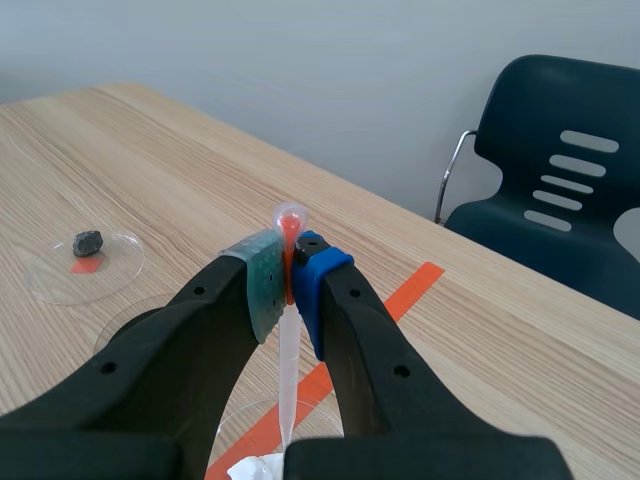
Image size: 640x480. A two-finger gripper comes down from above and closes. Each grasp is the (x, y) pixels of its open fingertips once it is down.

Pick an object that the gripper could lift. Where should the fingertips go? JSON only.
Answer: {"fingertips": [[61, 257], [116, 244]]}

